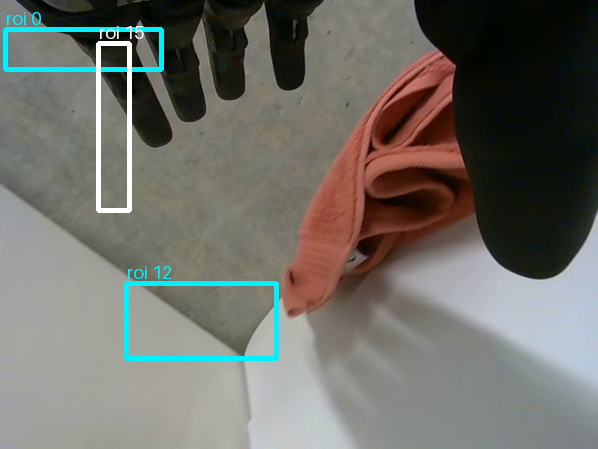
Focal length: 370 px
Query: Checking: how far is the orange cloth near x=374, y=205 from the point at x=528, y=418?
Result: Approximately 15.8 centimeters.
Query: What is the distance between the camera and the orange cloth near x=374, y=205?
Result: Approximately 27.2 centimeters.
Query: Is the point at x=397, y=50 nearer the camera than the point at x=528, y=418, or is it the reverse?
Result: The point at x=528, y=418.
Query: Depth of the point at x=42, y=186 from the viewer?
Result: Approximately 43.4 centimeters.
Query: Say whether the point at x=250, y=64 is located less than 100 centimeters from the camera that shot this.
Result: Yep.
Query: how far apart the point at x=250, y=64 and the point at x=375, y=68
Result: Approximately 17.1 centimeters.
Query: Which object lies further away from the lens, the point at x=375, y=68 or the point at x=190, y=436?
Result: The point at x=375, y=68.
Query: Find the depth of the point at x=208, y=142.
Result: Approximately 46.9 centimeters.
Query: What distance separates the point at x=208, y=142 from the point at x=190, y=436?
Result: Approximately 33.1 centimeters.
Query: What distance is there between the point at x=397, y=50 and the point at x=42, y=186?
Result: Approximately 49.2 centimeters.
